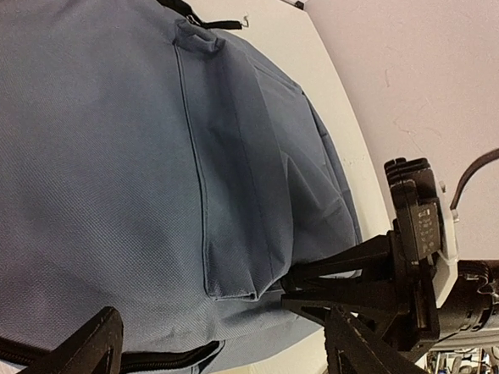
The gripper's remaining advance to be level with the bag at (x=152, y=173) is 9.0 centimetres.
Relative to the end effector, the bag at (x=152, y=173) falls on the left.
